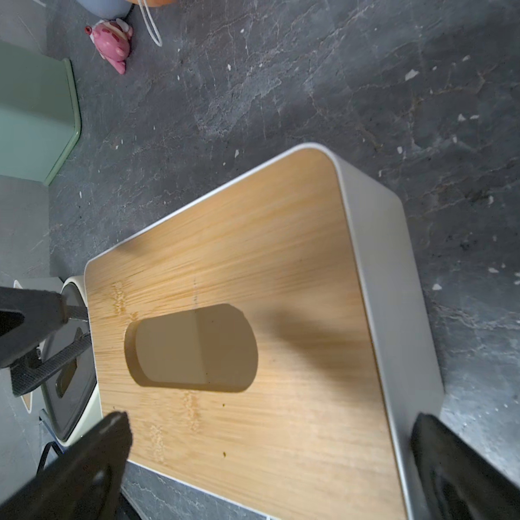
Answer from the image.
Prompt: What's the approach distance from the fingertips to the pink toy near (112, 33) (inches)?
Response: Around 12.8 inches to go.

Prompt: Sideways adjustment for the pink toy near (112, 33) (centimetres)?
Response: Close to 18.1 centimetres to the left.

